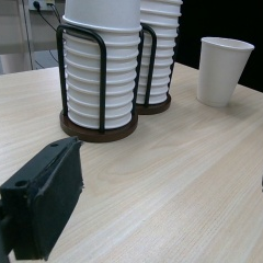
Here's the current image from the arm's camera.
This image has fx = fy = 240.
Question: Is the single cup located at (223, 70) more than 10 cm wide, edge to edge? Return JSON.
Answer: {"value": false}

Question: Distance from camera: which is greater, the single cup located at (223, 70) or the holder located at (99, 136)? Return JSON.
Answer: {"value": "single cup"}

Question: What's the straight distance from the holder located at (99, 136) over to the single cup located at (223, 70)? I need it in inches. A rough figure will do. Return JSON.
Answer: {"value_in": 9}

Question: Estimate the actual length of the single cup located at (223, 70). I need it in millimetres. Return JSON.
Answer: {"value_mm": 121}

